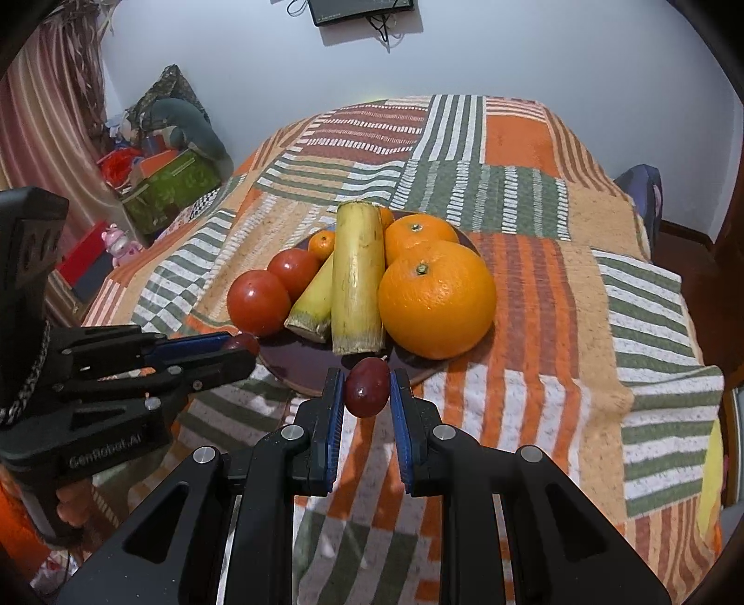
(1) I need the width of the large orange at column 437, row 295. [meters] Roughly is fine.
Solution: 0.06
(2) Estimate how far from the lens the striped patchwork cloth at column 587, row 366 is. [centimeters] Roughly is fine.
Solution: 14
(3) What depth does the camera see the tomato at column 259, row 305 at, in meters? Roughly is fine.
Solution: 0.19
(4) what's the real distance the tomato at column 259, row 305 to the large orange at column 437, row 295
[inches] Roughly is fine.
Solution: 5
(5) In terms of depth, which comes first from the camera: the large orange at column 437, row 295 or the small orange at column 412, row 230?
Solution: large orange
